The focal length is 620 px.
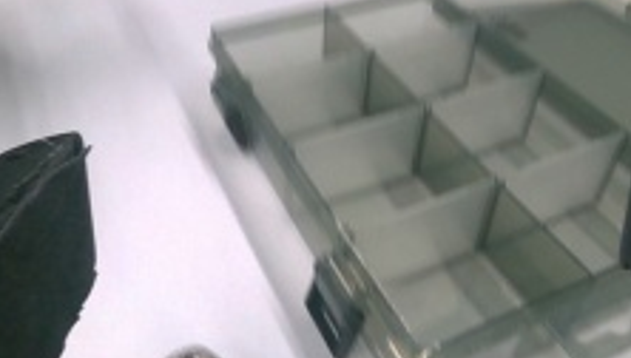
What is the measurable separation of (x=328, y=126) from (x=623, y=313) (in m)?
0.16

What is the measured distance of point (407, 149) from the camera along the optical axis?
271 millimetres

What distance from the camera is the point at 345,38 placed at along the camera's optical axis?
1.027 feet

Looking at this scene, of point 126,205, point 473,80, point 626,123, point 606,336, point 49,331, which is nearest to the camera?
point 49,331

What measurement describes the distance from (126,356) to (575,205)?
0.19 m

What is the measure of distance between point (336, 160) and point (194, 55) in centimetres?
14.6

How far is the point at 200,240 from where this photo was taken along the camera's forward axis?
0.26 meters

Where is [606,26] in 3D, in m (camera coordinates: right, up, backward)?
(0.178, 0.093, -0.374)

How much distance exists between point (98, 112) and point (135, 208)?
7.6 cm

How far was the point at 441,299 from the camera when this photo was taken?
0.24 meters

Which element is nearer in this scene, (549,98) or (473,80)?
(549,98)

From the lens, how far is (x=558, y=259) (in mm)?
213

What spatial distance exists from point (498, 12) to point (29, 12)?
29.9cm

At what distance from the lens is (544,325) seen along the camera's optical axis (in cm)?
19.1

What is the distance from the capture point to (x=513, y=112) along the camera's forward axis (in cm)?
28.7

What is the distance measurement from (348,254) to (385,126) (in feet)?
0.23

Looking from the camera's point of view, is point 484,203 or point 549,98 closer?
point 484,203

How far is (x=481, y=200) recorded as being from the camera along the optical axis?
0.758ft

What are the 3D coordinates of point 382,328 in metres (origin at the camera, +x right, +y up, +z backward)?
(0.020, -0.045, -0.194)

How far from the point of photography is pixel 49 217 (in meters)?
0.08

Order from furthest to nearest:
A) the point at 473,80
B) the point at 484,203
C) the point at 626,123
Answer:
1. the point at 473,80
2. the point at 626,123
3. the point at 484,203

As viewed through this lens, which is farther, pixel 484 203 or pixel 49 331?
pixel 484 203

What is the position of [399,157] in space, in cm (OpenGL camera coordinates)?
(3.6, 1.0, -27.2)
